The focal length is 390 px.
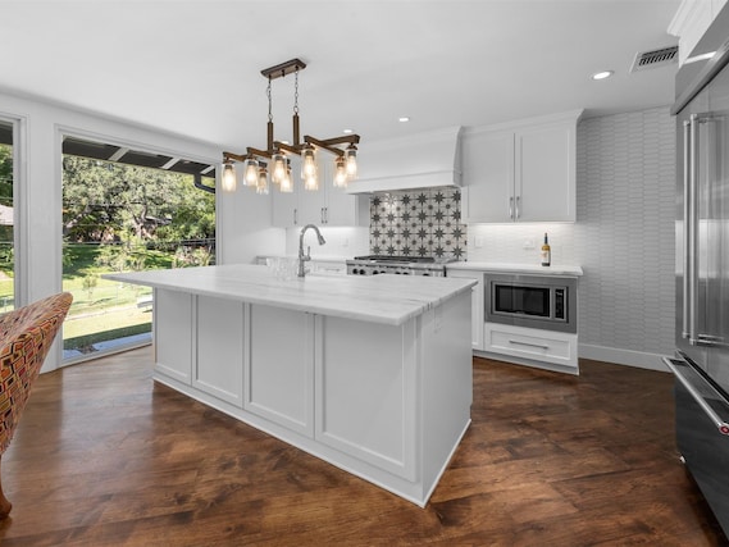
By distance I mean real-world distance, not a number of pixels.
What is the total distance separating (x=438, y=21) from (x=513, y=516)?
2.49m

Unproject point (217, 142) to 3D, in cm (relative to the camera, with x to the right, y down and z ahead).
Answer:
(-179, -158, 467)

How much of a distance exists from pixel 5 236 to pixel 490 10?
3995mm

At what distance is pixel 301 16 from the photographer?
82.2 inches

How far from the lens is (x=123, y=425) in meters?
2.43

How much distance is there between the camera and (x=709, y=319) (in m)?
1.61

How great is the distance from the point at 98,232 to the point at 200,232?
1.22 metres

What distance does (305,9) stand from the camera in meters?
2.04

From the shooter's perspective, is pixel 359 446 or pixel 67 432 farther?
pixel 67 432

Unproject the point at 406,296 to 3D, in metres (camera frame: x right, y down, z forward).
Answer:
(0.20, 0.11, 1.90)

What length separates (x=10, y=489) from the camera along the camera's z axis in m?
1.79

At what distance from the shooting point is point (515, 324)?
3725mm

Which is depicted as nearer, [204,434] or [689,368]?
[689,368]

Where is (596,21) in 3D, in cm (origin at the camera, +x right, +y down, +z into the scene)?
(128, -140, 223)

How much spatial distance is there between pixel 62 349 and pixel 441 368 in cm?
354

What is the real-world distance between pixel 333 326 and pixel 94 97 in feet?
9.64

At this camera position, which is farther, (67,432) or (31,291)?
(31,291)

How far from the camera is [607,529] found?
165 centimetres

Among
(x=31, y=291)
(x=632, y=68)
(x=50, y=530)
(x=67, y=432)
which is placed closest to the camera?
(x=50, y=530)

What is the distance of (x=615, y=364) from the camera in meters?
3.86

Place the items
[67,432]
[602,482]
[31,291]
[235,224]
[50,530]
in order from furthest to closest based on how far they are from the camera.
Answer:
1. [235,224]
2. [31,291]
3. [67,432]
4. [602,482]
5. [50,530]

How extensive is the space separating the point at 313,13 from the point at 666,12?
1866 mm

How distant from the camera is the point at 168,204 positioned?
178 inches
